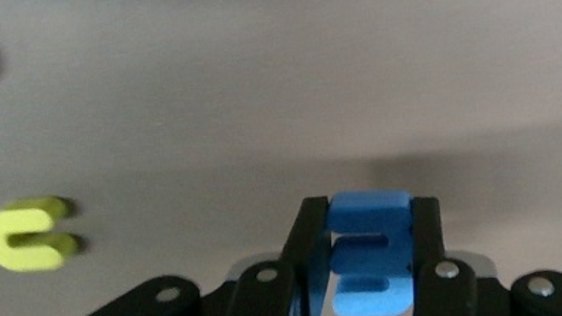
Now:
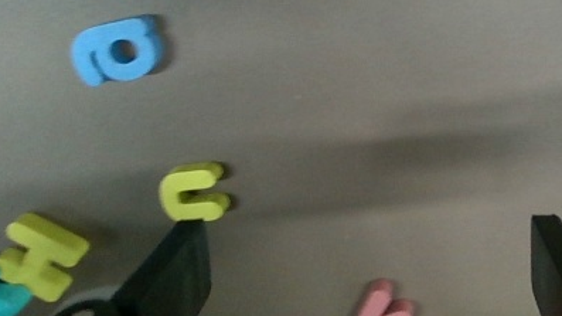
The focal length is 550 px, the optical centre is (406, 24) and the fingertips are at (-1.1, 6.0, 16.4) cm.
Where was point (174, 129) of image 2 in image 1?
[5, 157]
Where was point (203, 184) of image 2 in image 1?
[39, 226]
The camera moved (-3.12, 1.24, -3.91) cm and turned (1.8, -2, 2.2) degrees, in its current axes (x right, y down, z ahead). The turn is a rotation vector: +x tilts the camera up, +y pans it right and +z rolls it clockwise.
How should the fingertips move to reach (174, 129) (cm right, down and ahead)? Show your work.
In image 1: (5, 157)
Lens distortion: small
Corrected for the turn = (5, 157) rotated by (-1.8, 2, -2.2) degrees = (36, 187)
Shift in x = 36 − 174 = -138 px
Pixels from centre = 36 − 406 = -370 px
Depth = (focal length × move right − pixels from centre × move ahead) / shift = (550 × (-3.12) − (-370) × (-3.91)) / (-138) = (-1716 − 1446.7) / (-138) = -3162.7 / (-138) = 22.9 cm
Right of the camera = (x − centre x) × depth / focal length = (174 − 406) × 22.9 / 550 = -9.7 cm
Down from the camera = (y − centre y) × depth / focal length = (129 − 24) × 22.9 / 550 = 4.4 cm
Offset = (right, down, depth) − fingertips = (-9.7, 4.4, 22.9) − (-1.1, 6.0, 16.4) = (-8.6, -1.6, 6.5) cm
Would closing now pinch that exact spot? no
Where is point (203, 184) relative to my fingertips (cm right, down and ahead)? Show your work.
In image 1: (39, 226)
Lens distortion: small
Corrected for the turn = (39, 226) rotated by (-1.8, 2, -2.2) degrees = (70, 255)
Shift in x = 70 − 203 = -133 px
Pixels from centre = 70 − 406 = -336 px
Depth = (focal length × move right − pixels from centre × move ahead) / shift = (550 × (-3.12) − (-336) × (-3.91)) / (-133) = (-1716 − 1313.76) / (-133) = -3029.76 / (-133) = 22.8 cm
Right of the camera = (x − centre x) × depth / focal length = (203 − 406) × 22.8 / 550 = -8.4 cm
Down from the camera = (y − centre y) × depth / focal length = (184 − 24) × 22.8 / 550 = 6.6 cm
Offset = (right, down, depth) − fingertips = (-8.4, 6.6, 22.8) − (-1.1, 6.0, 16.4) = (-7.3, 0.6, 6.4) cm
Would closing now pinch that exact spot? no
